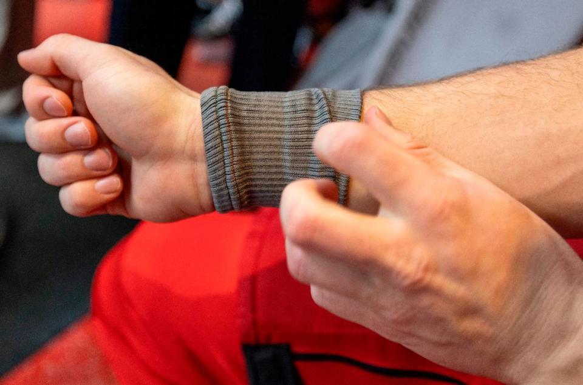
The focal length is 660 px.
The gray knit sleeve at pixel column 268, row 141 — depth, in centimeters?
Around 34.1 cm
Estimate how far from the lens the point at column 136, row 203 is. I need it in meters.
Around 0.382 m
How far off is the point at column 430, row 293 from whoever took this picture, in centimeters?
Around 25.7 cm
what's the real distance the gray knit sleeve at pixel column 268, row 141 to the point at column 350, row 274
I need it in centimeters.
Around 10.7 cm
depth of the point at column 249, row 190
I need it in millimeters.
Around 348 mm
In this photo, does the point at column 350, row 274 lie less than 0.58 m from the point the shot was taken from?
Yes
